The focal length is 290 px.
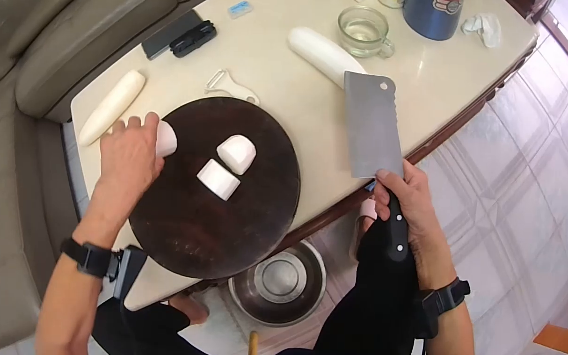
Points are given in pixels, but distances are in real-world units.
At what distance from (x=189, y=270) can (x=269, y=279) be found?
0.88 metres

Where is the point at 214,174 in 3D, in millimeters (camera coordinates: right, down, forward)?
(-100, -4, 406)

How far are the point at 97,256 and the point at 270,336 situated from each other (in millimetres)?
746

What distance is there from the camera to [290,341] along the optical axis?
856mm

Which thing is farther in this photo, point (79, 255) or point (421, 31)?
point (421, 31)

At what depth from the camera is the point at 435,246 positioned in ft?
1.10

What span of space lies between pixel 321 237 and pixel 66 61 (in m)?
1.20

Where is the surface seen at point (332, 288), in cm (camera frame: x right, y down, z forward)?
(16.5, 35.5, 87.4)

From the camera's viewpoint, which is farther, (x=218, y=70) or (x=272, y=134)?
(x=218, y=70)

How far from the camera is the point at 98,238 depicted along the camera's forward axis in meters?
0.27

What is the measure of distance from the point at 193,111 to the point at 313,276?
2.067ft

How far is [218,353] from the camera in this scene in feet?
2.78

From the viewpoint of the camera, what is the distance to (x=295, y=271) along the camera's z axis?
0.90 meters

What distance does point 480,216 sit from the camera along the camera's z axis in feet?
2.85

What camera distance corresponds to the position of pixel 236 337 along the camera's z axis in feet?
2.83

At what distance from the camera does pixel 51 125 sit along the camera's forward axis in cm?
113.8

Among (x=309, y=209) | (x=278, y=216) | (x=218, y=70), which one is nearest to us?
(x=278, y=216)

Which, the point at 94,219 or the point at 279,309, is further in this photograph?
the point at 279,309

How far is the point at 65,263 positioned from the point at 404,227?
42.6cm

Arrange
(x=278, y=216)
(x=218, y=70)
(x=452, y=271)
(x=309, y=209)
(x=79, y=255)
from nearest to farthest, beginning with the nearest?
(x=79, y=255)
(x=452, y=271)
(x=278, y=216)
(x=309, y=209)
(x=218, y=70)

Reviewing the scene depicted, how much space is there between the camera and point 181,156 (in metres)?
0.47

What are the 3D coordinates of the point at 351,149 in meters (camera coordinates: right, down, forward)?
(0.097, -0.039, 0.402)

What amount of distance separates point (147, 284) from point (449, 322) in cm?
51.0
